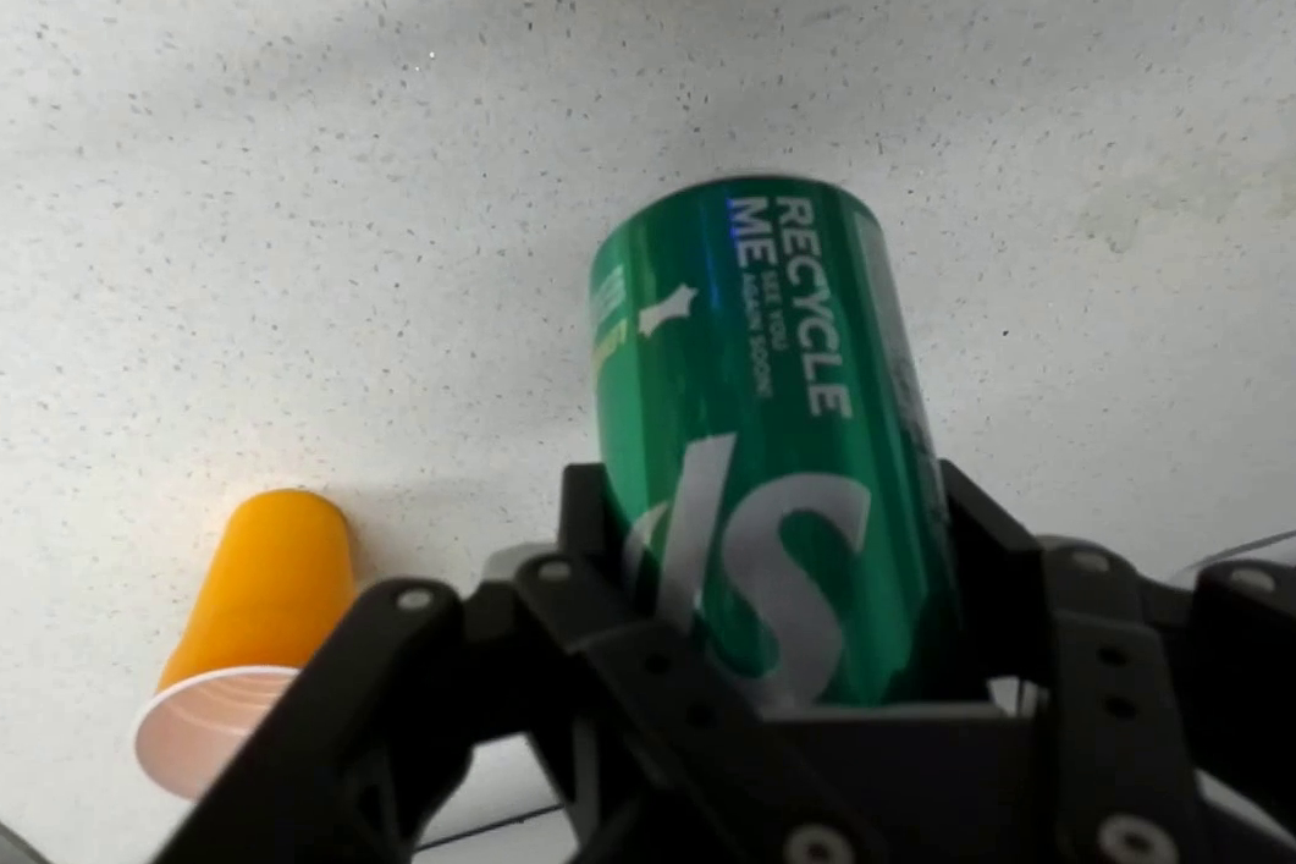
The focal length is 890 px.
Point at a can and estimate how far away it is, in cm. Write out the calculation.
Pixel: (757, 337)
Edges: (609, 489), (926, 418)
Apparent size = sqrt((926 - 609)**2 + (489 - 418)**2) = 325 px
Real size ~ 5.2 cm
Depth = focal length * real size / apparent size = 890 * 5.2 / 325 = 14.2 cm
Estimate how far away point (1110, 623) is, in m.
0.099
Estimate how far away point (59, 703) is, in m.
0.479
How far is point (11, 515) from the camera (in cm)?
40.4
